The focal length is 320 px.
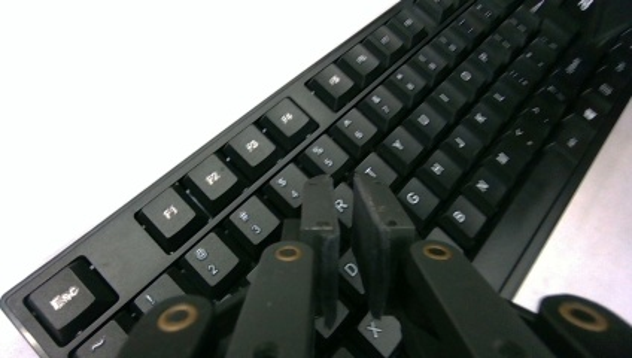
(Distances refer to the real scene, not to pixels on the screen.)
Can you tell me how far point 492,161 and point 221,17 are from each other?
0.15 m

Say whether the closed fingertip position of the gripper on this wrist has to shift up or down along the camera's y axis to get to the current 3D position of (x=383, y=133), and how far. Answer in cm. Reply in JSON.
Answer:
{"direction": "up", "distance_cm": 2.7}

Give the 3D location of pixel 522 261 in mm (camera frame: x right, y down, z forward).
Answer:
(86, 34, 134)

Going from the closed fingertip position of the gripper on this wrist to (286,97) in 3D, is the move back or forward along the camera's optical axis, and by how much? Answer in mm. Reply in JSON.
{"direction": "forward", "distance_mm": 22}

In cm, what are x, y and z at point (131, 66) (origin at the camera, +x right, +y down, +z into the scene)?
(-8.8, -5.4, 15.4)

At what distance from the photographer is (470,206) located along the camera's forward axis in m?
0.13

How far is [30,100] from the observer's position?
140 mm

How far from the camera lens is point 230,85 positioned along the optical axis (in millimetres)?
159

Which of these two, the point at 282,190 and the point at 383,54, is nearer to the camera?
the point at 282,190

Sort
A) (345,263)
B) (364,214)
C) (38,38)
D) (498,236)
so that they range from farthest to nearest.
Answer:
1. (38,38)
2. (498,236)
3. (345,263)
4. (364,214)

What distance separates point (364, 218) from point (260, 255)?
0.04 metres

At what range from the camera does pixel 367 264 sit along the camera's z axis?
8.5 centimetres

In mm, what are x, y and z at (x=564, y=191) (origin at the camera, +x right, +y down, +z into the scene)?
(115, 6, 149)

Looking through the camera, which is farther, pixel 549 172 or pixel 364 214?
pixel 549 172

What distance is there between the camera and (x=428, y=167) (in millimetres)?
135

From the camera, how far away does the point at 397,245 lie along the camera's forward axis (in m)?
0.07

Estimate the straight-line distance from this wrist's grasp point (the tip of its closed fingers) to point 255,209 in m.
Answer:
0.03

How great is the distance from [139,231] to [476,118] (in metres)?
0.15

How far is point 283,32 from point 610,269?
20.4 centimetres

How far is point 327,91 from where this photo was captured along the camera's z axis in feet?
0.46

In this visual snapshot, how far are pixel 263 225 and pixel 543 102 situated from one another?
151 millimetres

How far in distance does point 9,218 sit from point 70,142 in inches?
1.40

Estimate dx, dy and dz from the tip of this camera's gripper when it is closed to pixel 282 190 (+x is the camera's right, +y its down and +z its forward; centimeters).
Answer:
(-2.2, -0.3, 0.6)

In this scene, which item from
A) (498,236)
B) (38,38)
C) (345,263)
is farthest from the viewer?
(38,38)

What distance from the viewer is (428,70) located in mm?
154

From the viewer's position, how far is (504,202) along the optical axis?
0.14 meters
